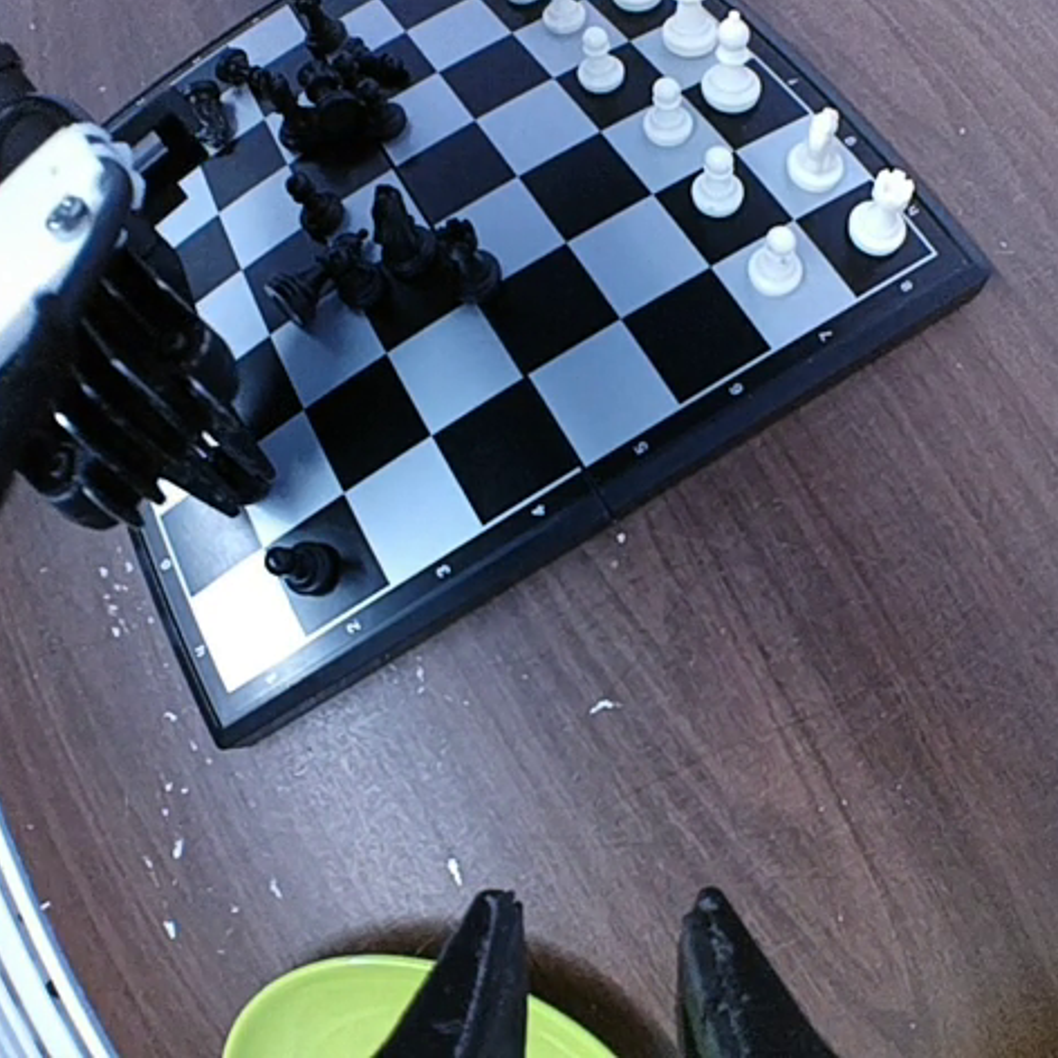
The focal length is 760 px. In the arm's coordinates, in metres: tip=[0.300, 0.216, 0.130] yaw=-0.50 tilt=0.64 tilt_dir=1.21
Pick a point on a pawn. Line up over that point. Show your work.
Pawn: at (718, 193)
Where the gripper would land: (642, 795)
Error right in the image ≈ 0.030 m
Error up in the image ≈ 0.172 m
Image right, in the arm's axes = (cos(yaw), sin(yaw)) = (cos(-0.50), sin(-0.50)) = (0.878, -0.479)
Image up, in the arm's axes = (-sin(yaw), cos(yaw)) = (0.479, 0.878)
Move = error right × image right + error up × image up = 0.030 × (0.878, -0.479) + 0.172 × (0.479, 0.878) = (0.109, 0.137) m
Target = tip + move = (0.300, 0.216) + (0.109, 0.137) = (0.409, 0.353) m
Length of the move = √(0.109² + 0.137²) = 0.175 m
Lined up before moving (within 0.02 m)? 0.175 ≥ 0.02, so no
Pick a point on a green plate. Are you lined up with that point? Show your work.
Green plate: at (335, 1007)
Where the gripper would land: (642, 795)
Error right in the image ≈ -0.097 m
Error up in the image ≈ -0.075 m
Image right, in the arm's axes = (cos(yaw), sin(yaw)) = (cos(-0.50), sin(-0.50)) = (0.878, -0.479)
Image up, in the arm's axes = (-sin(yaw), cos(yaw)) = (0.479, 0.878)
Move = error right × image right + error up × image up = -0.097 × (0.878, -0.479) + (-0.075) × (0.479, 0.878) = (-0.121, -0.019) m
Target = tip + move = (0.300, 0.216) + (-0.121, -0.019) = (0.179, 0.197) m
Length of the move = √((-0.121)² + (-0.019)²) = 0.122 m
Lined up (within 0.02 m)? 0.122 ≥ 0.02, so no
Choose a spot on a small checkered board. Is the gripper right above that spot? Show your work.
Small checkered board: at (449, 442)
Where the gripper would land: (642, 795)
Error right in the image ≈ -0.052 m
Error up in the image ≈ 0.101 m
Image right, in the arm's axes = (cos(yaw), sin(yaw)) = (cos(-0.50), sin(-0.50)) = (0.878, -0.479)
Image up, in the arm's axes = (-sin(yaw), cos(yaw)) = (0.479, 0.878)
Move = error right × image right + error up × image up = -0.052 × (0.878, -0.479) + 0.101 × (0.479, 0.878) = (0.003, 0.114) m
Target = tip + move = (0.300, 0.216) + (0.003, 0.114) = (0.303, 0.330) m
Length of the move = √(0.003² + 0.114²) = 0.114 m
Lined up (within 0.02 m)? 0.114 ≥ 0.02, so no
